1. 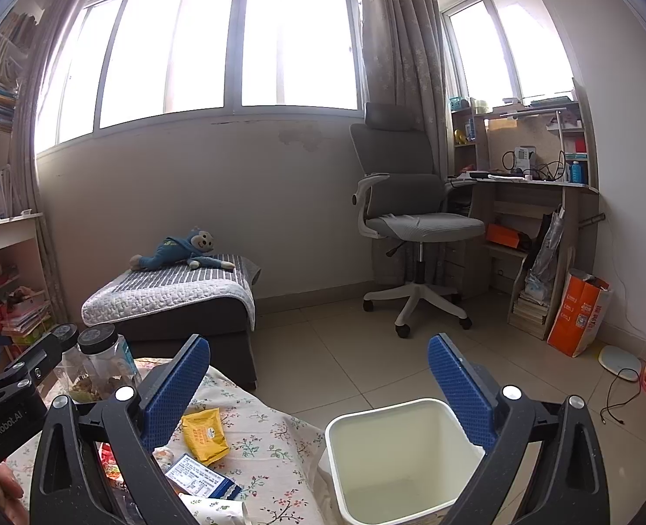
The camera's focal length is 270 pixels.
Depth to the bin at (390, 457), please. Around 16.8 inches
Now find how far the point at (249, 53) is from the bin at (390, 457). Around 68.5 inches
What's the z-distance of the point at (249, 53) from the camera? Around 42.8 inches
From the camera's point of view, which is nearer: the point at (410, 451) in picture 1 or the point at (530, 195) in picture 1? The point at (410, 451) in picture 1
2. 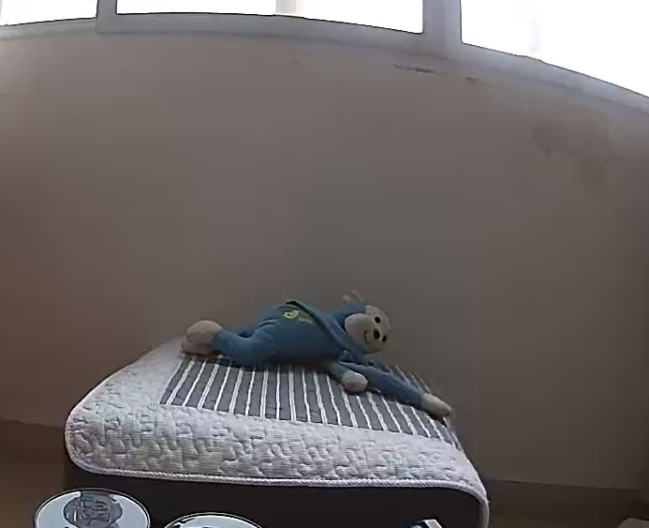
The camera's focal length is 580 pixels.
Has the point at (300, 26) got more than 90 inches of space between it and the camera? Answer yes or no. No
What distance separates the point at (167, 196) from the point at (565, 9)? Around 43.9 inches
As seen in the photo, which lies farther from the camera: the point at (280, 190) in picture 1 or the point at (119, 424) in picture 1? The point at (280, 190) in picture 1
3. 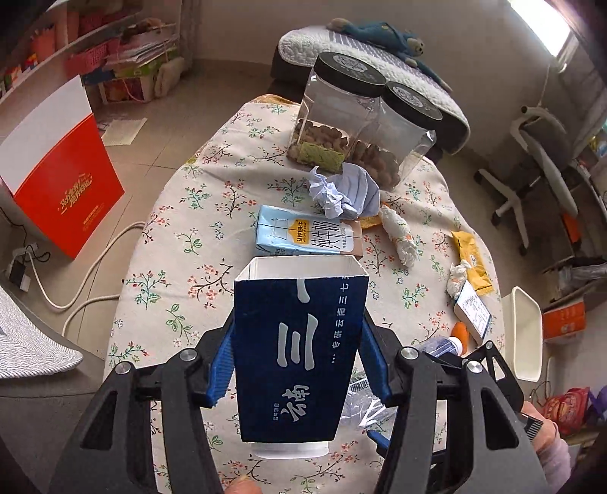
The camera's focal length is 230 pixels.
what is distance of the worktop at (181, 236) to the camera Around 9.7 inches
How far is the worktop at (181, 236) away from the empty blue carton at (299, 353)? Around 8.3 inches
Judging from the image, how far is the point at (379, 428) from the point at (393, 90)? Around 16.2 inches
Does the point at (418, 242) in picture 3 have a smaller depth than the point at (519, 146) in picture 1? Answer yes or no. Yes
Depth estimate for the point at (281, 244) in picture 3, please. Around 9.3 inches
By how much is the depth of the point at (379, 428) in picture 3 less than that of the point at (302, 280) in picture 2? 42.5 inches
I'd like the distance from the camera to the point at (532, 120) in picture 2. Around 50.5 inches
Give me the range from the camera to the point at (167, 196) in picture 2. Around 48.9 inches
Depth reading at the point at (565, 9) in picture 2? Around 51.2 inches
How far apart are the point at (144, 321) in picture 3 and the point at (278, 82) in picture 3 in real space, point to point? Around 24.4 inches
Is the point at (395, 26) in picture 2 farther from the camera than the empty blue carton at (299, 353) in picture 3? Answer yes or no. Yes
